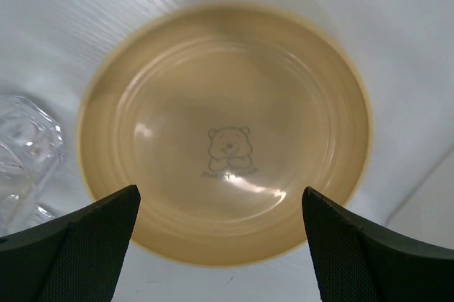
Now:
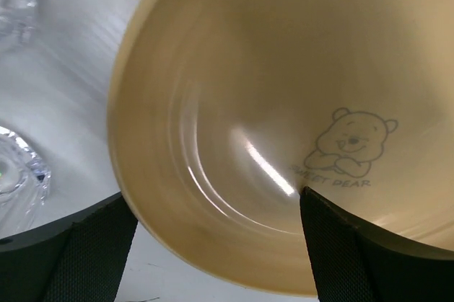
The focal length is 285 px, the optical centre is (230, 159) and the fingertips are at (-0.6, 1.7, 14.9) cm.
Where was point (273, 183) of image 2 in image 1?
[196, 187]
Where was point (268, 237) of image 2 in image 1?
[212, 227]
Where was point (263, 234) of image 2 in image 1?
[209, 226]
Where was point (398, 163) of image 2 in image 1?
[266, 150]
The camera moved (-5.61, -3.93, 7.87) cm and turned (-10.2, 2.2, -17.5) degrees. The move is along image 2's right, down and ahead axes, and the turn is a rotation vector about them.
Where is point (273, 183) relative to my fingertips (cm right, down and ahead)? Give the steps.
Same point in image 1: (196, 187)
Lens distortion: small
With the camera's turn undone = (196, 187) rotated by (10.2, -2.2, 17.5) degrees = (186, 124)
Parallax in x = 186 - 273 = -87 px
Pixels from centre = 186 - 230 = -44 px
Depth = (focal length * move right - pixels from centre * move ahead) / parallax = (285 * (-5.61) - (-44) * 7.87) / (-87) = (-1598.85 - (-346.28)) / (-87) = -1252.57 / (-87) = 14.4 cm
Right of the camera = (x - centre x) * depth / focal length = (273 - 230) * 14.4 / 285 = 2.2 cm
Down from the camera = (y - centre y) * depth / focal length = (183 - 159) * 14.4 / 285 = 1.2 cm
From the fingertips = (right, down, depth) - fingertips = (2.2, 1.2, 14.4) - (-0.6, 1.7, 14.9) = (2.8, -0.5, -0.5) cm
Is that point where the fingertips would close? maybe
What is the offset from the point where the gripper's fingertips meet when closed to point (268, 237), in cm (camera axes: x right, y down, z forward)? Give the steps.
Same point in image 1: (212, 227)
Lens distortion: small
With the camera's turn undone = (212, 227) rotated by (10.2, -2.2, 17.5) degrees = (190, 166)
Parallax in x = 190 - 268 = -78 px
Pixels from centre = 190 - 230 = -40 px
Depth = (focal length * move right - pixels from centre * move ahead) / parallax = (285 * (-5.61) - (-40) * 7.87) / (-78) = (-1598.85 - (-314.8)) / (-78) = -1284.05 / (-78) = 16.5 cm
Right of the camera = (x - centre x) * depth / focal length = (268 - 230) * 16.5 / 285 = 2.2 cm
Down from the camera = (y - centre y) * depth / focal length = (237 - 159) * 16.5 / 285 = 4.5 cm
From the fingertips = (right, down, depth) - fingertips = (2.2, 4.5, 16.5) - (-0.6, 1.7, 14.9) = (2.8, 2.8, 1.6) cm
Is that point where the fingertips would close? no
